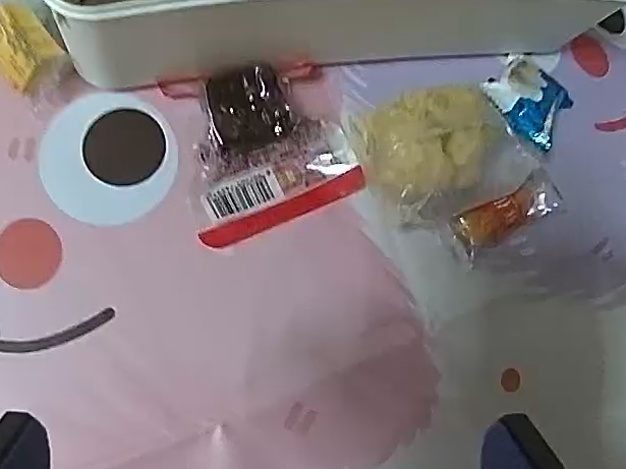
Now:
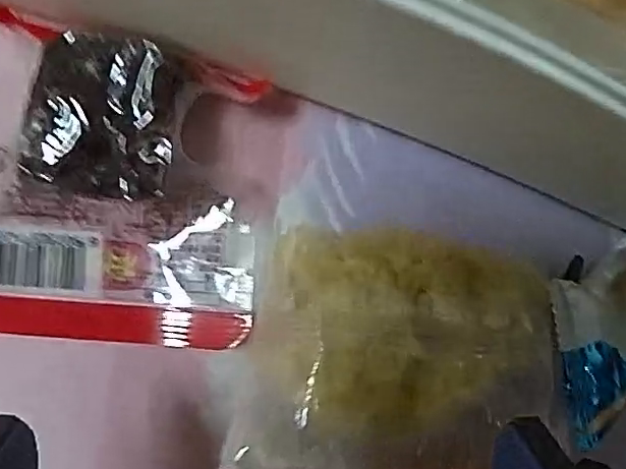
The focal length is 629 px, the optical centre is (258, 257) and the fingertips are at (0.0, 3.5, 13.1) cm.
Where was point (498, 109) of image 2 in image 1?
[411, 20]
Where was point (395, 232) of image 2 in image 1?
[401, 95]
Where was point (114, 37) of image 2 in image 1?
[230, 71]
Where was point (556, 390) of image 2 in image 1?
[513, 132]
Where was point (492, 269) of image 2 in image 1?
[452, 92]
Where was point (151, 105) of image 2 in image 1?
[268, 91]
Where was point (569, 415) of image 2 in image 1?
[528, 141]
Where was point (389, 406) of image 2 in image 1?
[443, 164]
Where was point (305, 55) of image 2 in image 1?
[321, 39]
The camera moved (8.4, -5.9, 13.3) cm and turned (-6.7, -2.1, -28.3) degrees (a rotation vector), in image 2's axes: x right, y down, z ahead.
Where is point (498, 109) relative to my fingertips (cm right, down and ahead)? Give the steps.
In image 1: (411, 20)
Lens distortion: too large to triangulate
Estimated depth ≈ 11.5 cm
Right of the camera ≈ 4.7 cm
Down from the camera ≈ -2.9 cm
Offset = (right, down, depth) − fingertips = (4.7, -2.9, 11.5) − (0.0, 3.5, 13.1) = (4.7, -6.4, -1.6) cm
Between the fingers? no
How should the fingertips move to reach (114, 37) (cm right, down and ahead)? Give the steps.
In image 1: (230, 71)
Lens distortion: large, but it has little effect on this depth
Corrected for the turn = (230, 71) rotated by (6.7, 2.1, 28.3) degrees = (365, 6)
Parallax in x = 365 − 114 = 251 px
Pixels from centre = 365 − 258 = 107 px
Depth = (focal length × move right − pixels from centre × move ahead) ÷ parallax = (629 × 8.4 − 107 × 13.3) ÷ 251 = (5283.6 − 1423.1) ÷ 251 = 3860.5 ÷ 251 = 15.4 cm
Right of the camera ≈ -3.8 cm
Down from the camera ≈ -5.7 cm
Offset = (right, down, depth) − fingertips = (-3.8, -5.7, 15.4) − (0.0, 3.5, 13.1) = (-3.8, -9.2, 2.3) cm
Between the fingers? no
